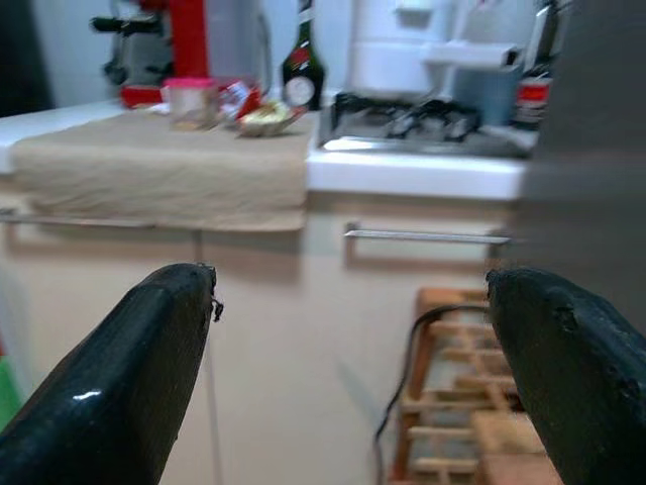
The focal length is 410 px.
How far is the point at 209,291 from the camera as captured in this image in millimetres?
99

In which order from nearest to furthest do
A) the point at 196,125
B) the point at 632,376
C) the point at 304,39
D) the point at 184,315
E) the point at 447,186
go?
the point at 632,376 < the point at 184,315 < the point at 447,186 < the point at 196,125 < the point at 304,39

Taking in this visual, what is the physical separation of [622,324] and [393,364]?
1.752 feet

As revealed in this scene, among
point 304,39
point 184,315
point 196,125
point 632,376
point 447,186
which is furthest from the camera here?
point 304,39

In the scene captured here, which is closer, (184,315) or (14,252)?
(184,315)

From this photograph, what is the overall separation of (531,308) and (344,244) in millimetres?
420

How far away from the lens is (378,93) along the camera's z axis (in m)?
0.711

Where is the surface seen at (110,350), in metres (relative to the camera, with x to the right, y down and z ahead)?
(-0.032, 0.017, 0.061)

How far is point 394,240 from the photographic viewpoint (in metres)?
0.495

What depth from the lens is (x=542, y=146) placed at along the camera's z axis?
1.301 ft

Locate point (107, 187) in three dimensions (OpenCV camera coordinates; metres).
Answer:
(-0.240, -0.057, 0.454)

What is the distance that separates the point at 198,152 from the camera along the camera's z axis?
0.454 m

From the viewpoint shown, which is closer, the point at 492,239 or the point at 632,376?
the point at 632,376

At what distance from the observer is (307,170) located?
44.7 centimetres

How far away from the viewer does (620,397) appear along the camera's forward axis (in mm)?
59

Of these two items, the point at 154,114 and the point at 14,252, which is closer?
the point at 14,252

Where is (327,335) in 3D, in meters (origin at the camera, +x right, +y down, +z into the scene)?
(0.008, 0.133, 0.557)

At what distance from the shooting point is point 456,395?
1.867ft

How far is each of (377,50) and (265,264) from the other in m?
0.425

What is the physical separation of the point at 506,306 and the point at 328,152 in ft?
1.340

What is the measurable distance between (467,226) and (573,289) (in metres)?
0.430

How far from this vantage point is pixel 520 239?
42.9cm

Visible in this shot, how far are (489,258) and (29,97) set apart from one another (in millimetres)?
941
